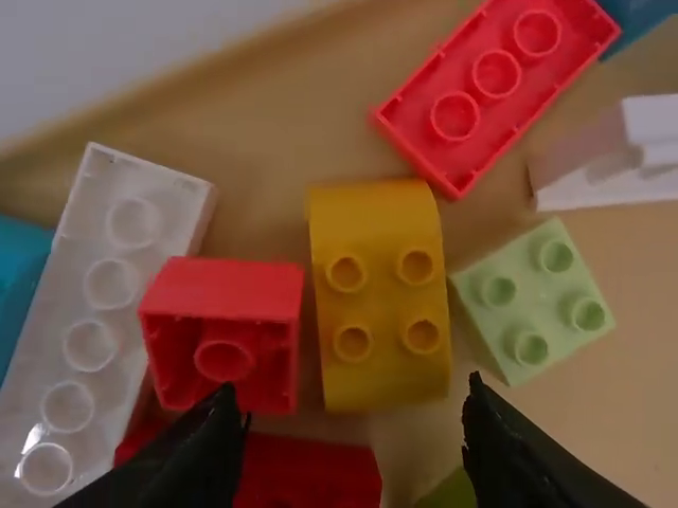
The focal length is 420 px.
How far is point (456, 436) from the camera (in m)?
0.121
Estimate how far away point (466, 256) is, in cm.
12.0
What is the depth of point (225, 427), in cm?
8.3
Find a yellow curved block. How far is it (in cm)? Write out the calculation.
Position in the image: (381, 297)
Edge pixels: (370, 182), (391, 408)
Size in the image = sqrt((391 - 370)^2 + (408 - 182)^2) = 227 px
Physical size ≈ 5.7 cm
Distance = focal length * physical size / size in the image = 420 * 5.7 / 227 = 10.5 cm
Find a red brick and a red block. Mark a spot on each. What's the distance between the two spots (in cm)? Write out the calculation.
Red brick: at (497, 79), depth ≈ 11.2 cm
Red block: at (224, 333), depth ≈ 8.6 cm
Difference in the image plane ≈ 9.3 cm
Depth difference = 11.2 - 8.6 = 2.6 cm
Total distance = sqrt(difference in the image plane^2 + depth difference^2) = sqrt(9.3^2 + 2.6^2) = 9.7 cm
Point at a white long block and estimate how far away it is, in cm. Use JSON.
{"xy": [111, 284], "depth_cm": 10.3}
